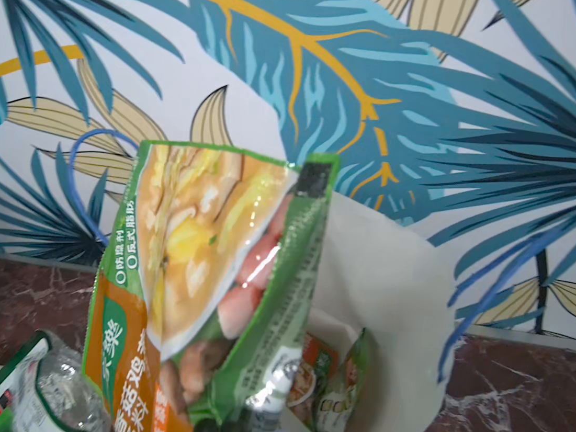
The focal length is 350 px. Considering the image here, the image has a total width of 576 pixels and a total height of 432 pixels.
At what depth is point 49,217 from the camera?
59.7cm

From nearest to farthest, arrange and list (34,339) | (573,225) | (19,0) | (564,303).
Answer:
(34,339), (19,0), (573,225), (564,303)

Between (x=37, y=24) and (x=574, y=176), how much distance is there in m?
0.704

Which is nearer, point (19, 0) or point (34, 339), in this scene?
point (34, 339)

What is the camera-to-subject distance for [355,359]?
459 mm

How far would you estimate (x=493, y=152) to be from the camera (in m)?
0.502

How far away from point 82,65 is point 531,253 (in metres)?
0.684

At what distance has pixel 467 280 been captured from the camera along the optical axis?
2.011ft

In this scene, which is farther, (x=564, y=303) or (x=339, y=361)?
(x=564, y=303)

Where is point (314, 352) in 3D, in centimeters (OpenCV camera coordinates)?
(3.4, 18.8, 52.2)

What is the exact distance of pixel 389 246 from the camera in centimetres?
39.3

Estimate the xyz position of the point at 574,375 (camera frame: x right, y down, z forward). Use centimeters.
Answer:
(41.5, 22.4, 59.8)

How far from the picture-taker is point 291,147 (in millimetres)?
507

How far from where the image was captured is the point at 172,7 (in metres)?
0.413

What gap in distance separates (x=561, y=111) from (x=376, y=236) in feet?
0.847

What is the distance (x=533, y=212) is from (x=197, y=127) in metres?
0.470

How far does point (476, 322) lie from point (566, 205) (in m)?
0.229

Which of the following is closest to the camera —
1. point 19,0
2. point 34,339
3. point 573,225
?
point 34,339

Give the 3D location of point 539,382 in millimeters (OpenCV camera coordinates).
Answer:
(359, 230, 582)

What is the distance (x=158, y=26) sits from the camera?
1.393 feet

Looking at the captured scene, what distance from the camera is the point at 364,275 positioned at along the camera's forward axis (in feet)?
1.406

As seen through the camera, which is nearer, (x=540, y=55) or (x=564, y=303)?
(x=540, y=55)

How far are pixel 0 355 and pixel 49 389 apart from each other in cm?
26.9
